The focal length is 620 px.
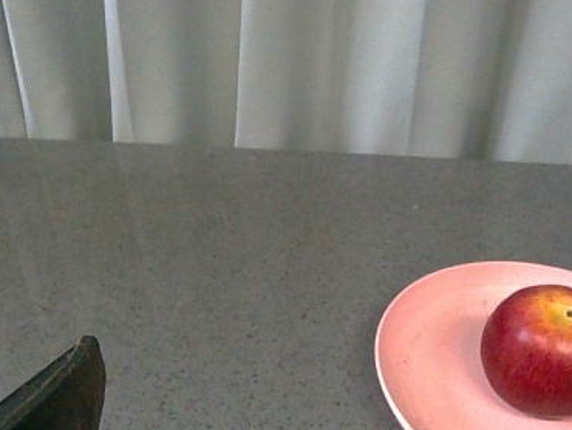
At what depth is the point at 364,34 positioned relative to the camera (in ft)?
2.206

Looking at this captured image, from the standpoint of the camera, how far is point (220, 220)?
0.605m

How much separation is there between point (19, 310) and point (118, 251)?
10.2 cm

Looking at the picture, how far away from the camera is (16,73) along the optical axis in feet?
2.425

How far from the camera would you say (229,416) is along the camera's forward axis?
39.1 cm

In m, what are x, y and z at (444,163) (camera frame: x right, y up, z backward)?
(0.184, 0.060, -0.719)

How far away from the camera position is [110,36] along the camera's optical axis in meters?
0.675

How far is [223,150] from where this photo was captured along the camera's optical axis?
751 millimetres

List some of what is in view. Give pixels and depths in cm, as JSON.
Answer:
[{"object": "plate", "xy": [446, 395], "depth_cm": 40.0}, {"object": "apple", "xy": [546, 347], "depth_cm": 35.2}]

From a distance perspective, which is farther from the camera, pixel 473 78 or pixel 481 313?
pixel 473 78

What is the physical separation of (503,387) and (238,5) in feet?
1.577

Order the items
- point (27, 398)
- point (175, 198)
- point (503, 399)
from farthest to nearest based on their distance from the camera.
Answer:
1. point (175, 198)
2. point (503, 399)
3. point (27, 398)

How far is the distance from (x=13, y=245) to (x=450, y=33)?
1.590ft

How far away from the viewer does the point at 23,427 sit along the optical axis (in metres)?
0.076

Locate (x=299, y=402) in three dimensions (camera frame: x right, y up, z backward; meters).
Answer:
(0.009, -0.123, -0.400)

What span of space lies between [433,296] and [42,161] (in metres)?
0.490

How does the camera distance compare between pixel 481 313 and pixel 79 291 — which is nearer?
pixel 481 313

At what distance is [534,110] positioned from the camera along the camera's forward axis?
0.689 meters
